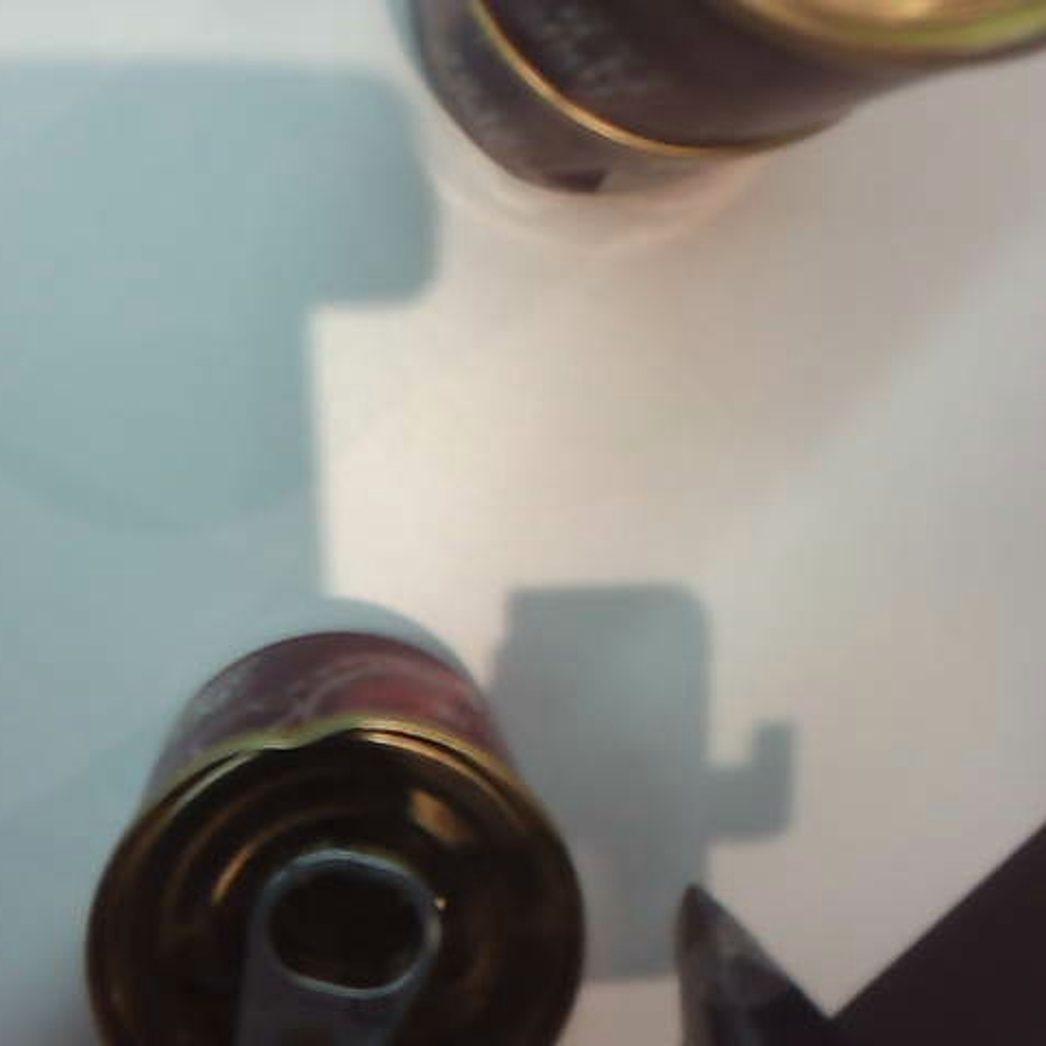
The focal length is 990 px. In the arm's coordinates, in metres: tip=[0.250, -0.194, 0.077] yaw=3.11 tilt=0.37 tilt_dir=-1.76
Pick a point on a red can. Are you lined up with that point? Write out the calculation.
Red can: pixel (336, 870)
Where the gripper would land: (328, 862)
Gap right in the picture ≈ 0.001 m
Gap up in the picture ≈ -0.001 m
Picture right, in the arm's axes = (cos(yaw), sin(yaw)) = (cos(3.11), sin(3.11)) = (-1.000, 0.032)
Picture up, in the arm's axes = (-sin(yaw), cos(yaw)) = (-0.032, -1.000)
Move = gap right * picture right + gap up * picture up = 0.001 * (-1.000, 0.032) + (-0.001) * (-0.032, -1.000) = (-0.001, 0.001) m
Goal = tip + move = (0.250, -0.194) + (-0.001, 0.001) = (0.249, -0.193) m
Distance to move = sqrt((-0.001)^2 + 0.001^2) = 0.001 m
Lined up (within 0.02 m)? 0.001 < 0.02, so yes
